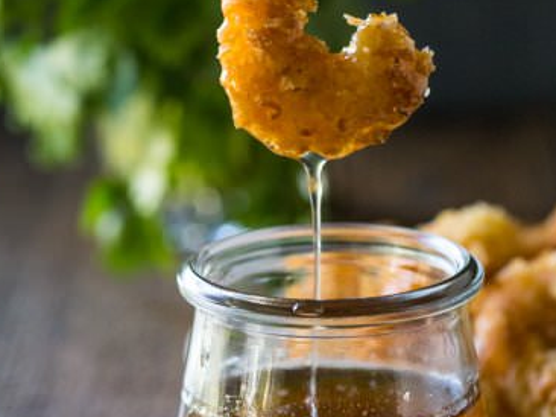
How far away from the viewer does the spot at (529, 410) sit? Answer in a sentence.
The distance from the camera to the spot at (529, 410) comes out to 54.9 cm.
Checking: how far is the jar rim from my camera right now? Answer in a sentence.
The jar rim sits 45.7 cm from the camera.
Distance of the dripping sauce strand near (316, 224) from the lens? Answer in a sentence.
From the lens, the dripping sauce strand near (316, 224) is about 48.6 cm away.
